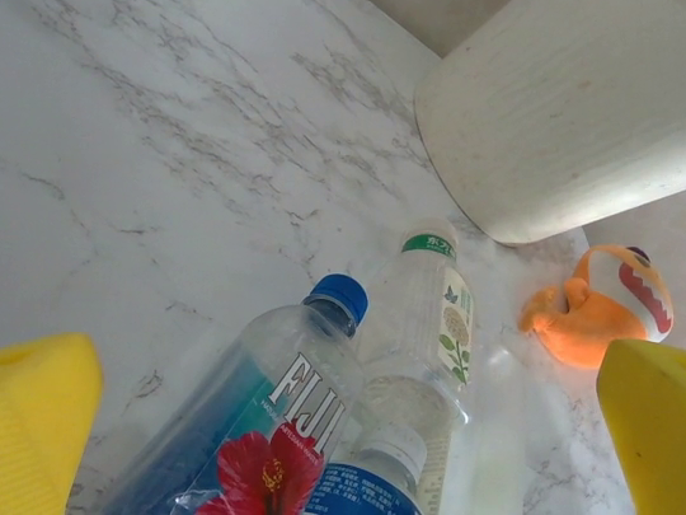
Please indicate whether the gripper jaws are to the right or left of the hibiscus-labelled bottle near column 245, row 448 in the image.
Right.

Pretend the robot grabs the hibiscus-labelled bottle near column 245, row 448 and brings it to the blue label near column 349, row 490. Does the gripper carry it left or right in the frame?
Right.

